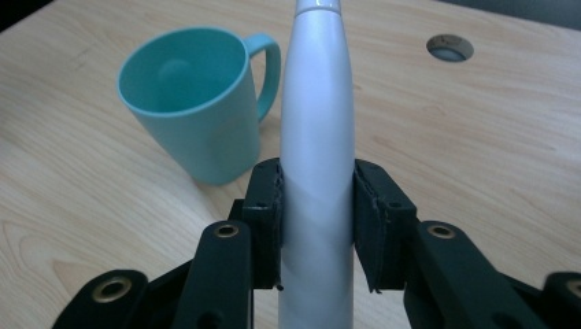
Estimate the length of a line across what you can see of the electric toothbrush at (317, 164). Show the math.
Actual size ≈ 2.3 cm
Opposite edges: (281, 164), (353, 164)
Size in the image = 353 - 281 = 72 px
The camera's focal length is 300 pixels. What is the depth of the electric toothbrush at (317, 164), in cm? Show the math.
Distance = focal length × actual size / size in the image = 300 × 2.3 / 72 = 9.6 cm
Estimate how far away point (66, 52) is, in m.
0.377
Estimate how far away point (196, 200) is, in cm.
25.2
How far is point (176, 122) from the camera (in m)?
0.183
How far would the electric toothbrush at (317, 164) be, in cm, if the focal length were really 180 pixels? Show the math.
Distance = focal length × actual size / size in the image = 180 × 2.3 / 72 = 5.7 cm
